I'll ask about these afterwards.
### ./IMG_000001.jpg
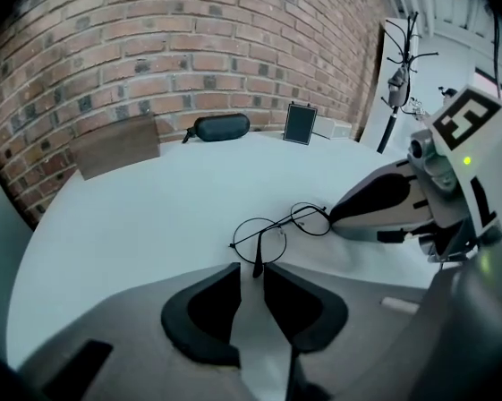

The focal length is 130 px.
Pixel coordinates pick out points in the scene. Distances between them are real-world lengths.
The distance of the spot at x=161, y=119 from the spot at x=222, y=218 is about 37.4cm.
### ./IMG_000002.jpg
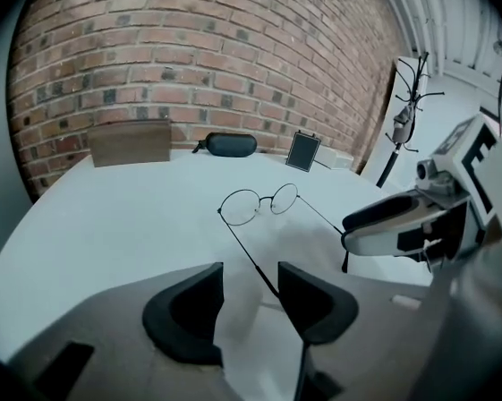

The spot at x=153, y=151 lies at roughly 27.2cm from the camera.
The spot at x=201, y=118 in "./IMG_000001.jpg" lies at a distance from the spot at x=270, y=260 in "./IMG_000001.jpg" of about 36.9cm.
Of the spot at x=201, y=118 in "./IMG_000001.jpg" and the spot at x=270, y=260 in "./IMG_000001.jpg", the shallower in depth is the spot at x=270, y=260 in "./IMG_000001.jpg".
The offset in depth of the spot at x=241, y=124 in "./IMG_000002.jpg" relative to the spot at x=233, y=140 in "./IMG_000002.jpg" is 6.9cm.
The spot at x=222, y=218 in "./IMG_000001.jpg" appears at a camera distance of 16.0cm.
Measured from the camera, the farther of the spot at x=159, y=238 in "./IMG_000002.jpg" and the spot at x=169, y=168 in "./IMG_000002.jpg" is the spot at x=169, y=168 in "./IMG_000002.jpg".
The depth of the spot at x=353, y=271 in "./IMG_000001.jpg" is 11.3cm.
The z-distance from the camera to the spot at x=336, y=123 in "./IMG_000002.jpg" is 65.6cm.
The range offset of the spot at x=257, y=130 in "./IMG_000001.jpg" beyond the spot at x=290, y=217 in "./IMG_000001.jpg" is 34.5cm.
